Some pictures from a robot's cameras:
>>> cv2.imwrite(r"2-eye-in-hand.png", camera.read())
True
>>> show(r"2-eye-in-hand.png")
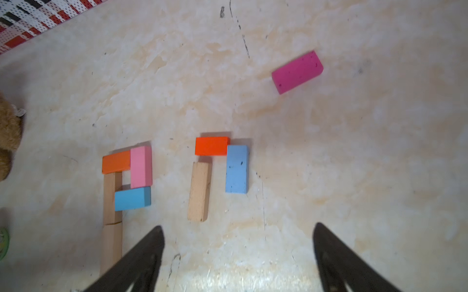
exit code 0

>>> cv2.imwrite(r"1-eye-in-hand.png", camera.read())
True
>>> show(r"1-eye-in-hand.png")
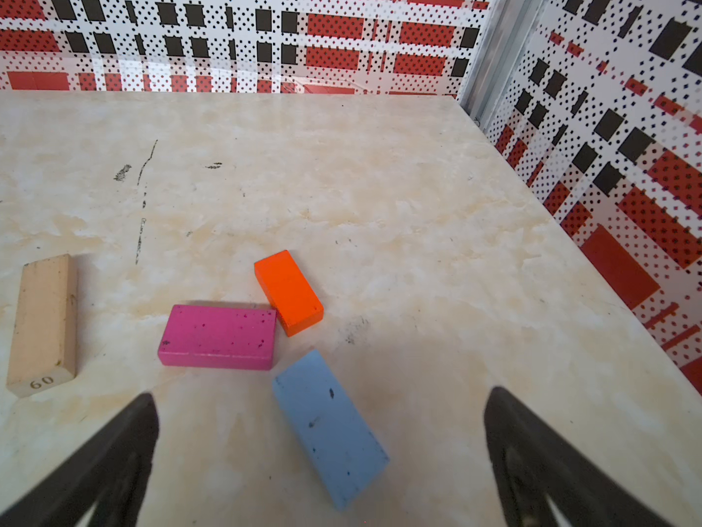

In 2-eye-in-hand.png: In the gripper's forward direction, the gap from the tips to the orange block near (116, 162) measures 6.6 inches.
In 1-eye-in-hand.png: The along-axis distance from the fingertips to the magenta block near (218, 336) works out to 3.0 inches.
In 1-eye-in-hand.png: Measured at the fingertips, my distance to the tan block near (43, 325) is 6.7 inches.
